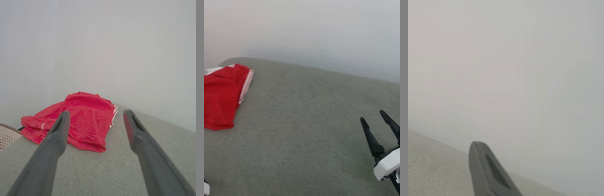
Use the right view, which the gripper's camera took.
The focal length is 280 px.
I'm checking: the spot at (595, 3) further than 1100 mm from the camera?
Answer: No
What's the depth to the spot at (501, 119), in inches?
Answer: Roughly 23.4 in.
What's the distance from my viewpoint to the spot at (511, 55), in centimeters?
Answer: 55.7 cm from the camera.
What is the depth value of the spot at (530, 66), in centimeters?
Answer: Approximately 55.5 cm.
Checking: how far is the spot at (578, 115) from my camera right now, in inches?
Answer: About 22.0 in from the camera.
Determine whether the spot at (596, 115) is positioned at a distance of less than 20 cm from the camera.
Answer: No
